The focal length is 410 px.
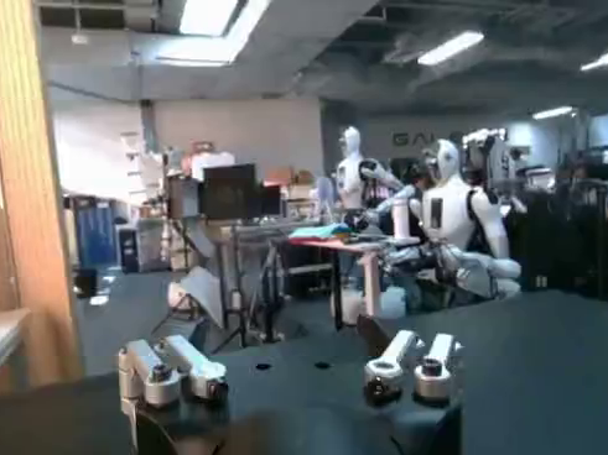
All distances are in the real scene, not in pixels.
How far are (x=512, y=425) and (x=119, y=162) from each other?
7.433 m

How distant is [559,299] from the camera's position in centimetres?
88.5

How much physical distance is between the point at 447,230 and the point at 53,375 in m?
1.920

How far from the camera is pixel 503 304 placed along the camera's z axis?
85.8 cm

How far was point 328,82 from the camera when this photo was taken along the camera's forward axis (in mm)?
7343

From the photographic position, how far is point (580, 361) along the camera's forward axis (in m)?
0.592

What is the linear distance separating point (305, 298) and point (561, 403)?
3750 millimetres

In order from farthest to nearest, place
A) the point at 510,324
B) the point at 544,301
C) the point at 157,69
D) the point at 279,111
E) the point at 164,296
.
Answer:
the point at 279,111
the point at 157,69
the point at 164,296
the point at 544,301
the point at 510,324

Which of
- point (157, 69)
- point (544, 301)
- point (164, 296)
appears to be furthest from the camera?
point (157, 69)

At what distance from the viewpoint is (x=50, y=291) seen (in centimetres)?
101.4

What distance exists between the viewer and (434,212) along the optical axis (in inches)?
92.00

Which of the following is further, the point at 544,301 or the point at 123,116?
the point at 123,116

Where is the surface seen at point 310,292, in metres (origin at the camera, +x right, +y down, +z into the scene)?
(0.055, 0.703, 4.453)

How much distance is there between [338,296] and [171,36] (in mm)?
5262

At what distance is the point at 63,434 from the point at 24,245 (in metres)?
0.910

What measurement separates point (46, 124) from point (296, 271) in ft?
11.906

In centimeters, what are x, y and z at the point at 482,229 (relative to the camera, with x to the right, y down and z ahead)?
(89.5, 1.0, 216.2)

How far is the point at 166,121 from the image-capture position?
268.00 inches

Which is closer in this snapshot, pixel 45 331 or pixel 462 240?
pixel 45 331

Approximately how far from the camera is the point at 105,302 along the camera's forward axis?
4.472 metres

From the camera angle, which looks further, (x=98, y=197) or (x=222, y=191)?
(x=98, y=197)

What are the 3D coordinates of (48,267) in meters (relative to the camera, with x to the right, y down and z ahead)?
(-0.662, 0.105, 0.999)

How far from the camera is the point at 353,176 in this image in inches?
129.43
